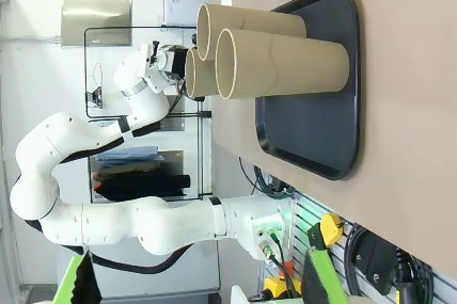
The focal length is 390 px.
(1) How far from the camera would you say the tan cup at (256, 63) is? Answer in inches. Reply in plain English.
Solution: It's about 16.7 in away.
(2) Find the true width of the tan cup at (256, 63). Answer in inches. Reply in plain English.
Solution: Close to 2.8 in.
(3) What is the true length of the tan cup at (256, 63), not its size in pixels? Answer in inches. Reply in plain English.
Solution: Somewhere around 6.8 in.
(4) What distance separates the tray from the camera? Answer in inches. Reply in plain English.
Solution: About 22.5 in.
